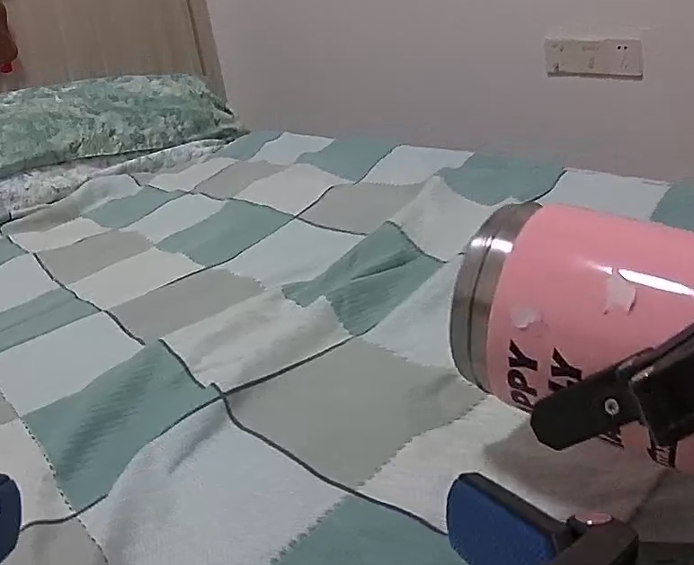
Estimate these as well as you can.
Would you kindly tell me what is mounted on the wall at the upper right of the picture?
It is a white electrical socket and switch panel.
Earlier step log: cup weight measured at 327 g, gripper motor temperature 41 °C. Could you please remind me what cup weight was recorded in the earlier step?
It was 327 g.
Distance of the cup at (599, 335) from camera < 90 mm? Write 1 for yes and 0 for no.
0
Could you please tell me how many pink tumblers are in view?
There is one pink tumbler in view.
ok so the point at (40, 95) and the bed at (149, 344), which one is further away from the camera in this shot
the point at (40, 95)
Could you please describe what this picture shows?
A pink metal-rimmed cup with dark lettering is tilted beside black and blue gripper parts above a bed with a green, white and beige checked cover, with a green patterned pillow and a pale wall behind.
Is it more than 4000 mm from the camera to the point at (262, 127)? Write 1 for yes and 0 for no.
0
